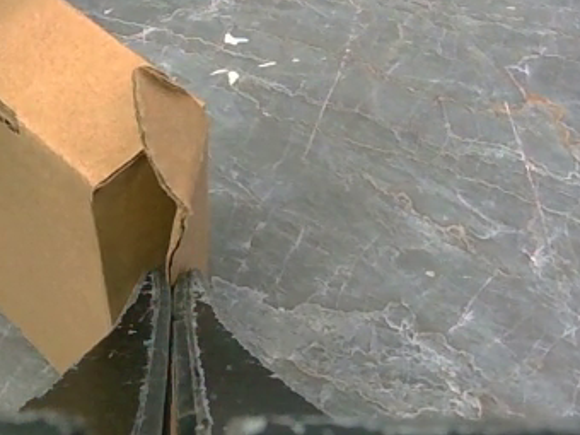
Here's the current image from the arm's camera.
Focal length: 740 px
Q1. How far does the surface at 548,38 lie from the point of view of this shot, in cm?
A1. 35.5

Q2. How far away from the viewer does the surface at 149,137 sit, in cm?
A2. 12.7

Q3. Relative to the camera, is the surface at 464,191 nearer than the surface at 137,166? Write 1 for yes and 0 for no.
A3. 0

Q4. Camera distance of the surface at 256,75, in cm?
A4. 32.6

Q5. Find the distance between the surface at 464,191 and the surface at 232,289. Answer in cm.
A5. 10.0

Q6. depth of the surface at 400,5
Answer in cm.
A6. 36.2

